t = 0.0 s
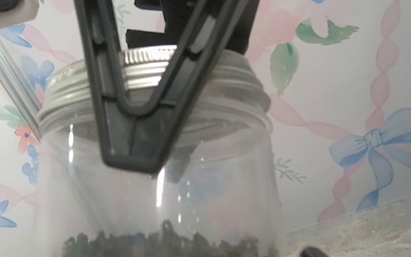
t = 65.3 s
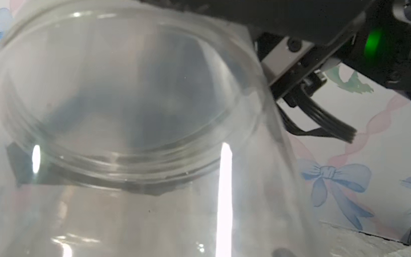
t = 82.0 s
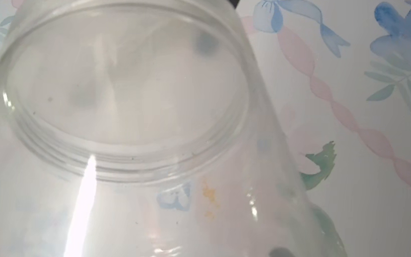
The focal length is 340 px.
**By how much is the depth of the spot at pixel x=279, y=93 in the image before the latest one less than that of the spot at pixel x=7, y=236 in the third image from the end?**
17.5 inches

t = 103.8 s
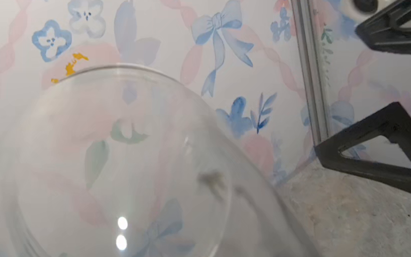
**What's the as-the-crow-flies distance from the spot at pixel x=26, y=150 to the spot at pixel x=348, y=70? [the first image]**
Approximately 24.9 inches

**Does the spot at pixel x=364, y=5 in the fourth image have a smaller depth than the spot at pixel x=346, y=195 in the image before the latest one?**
Yes

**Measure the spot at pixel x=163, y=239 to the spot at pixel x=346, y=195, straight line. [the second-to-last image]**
Approximately 20.0 inches

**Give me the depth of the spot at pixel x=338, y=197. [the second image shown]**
Approximately 31.0 inches

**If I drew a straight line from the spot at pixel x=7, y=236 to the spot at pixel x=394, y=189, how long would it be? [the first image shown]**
Approximately 27.1 inches

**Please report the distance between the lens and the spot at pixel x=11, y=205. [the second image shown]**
Approximately 2.4 inches

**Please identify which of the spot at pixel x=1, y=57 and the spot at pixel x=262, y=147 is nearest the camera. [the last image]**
The spot at pixel x=1, y=57

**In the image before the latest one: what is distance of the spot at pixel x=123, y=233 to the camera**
Approximately 3.0 inches

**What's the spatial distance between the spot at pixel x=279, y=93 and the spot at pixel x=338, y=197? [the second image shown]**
Approximately 27.2 inches

